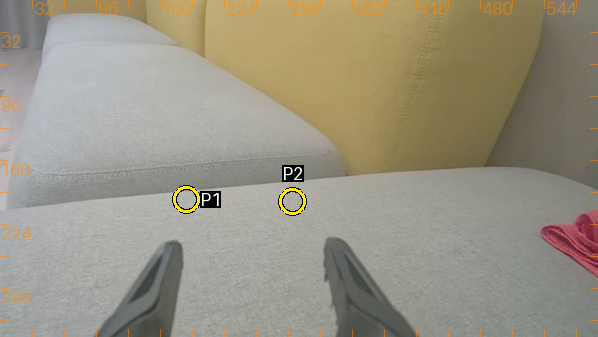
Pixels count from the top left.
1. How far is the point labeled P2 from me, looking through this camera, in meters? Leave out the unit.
0.389
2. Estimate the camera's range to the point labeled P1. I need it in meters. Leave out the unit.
0.365
